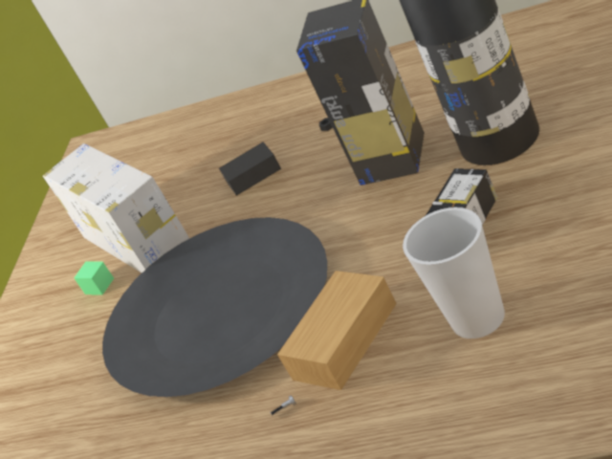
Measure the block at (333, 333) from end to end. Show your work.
True span ≈ 11.9 cm
Endpoints: (303, 382), (371, 275)
Span in pixels = sqrt((371 - 303)^2 + (382 - 275)^2) = 127 px
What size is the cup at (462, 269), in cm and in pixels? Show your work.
True span ≈ 11.8 cm
Endpoints: (428, 214), (498, 326)
Span in pixels = sqrt((498 - 428)^2 + (326 - 214)^2) = 132 px
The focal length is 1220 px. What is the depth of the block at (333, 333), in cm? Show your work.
Distance from the camera = focal length * true span / span in pixels = 1220 * 11.9 / 127 = 114.3 cm
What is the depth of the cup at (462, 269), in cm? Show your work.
Distance from the camera = focal length * true span / span in pixels = 1220 * 11.8 / 132 = 109.1 cm
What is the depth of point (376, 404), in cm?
107.4
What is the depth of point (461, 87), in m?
1.211
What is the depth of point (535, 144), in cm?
126.6
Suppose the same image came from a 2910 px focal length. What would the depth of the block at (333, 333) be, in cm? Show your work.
Distance from the camera = focal length * true span / span in pixels = 2910 * 11.9 / 127 = 272.7 cm
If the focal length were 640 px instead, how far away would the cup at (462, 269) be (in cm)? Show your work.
Distance from the camera = focal length * true span / span in pixels = 640 * 11.8 / 132 = 57.2 cm
